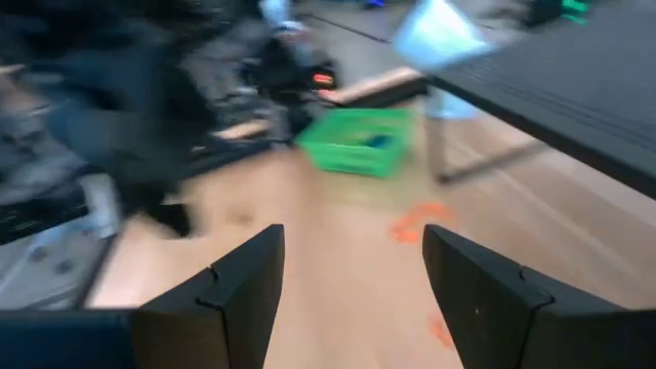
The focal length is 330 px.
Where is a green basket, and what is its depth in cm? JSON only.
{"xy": [354, 128], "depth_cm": 57.7}
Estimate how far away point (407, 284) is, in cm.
32.7
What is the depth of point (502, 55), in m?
0.330
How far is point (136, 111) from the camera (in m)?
0.153
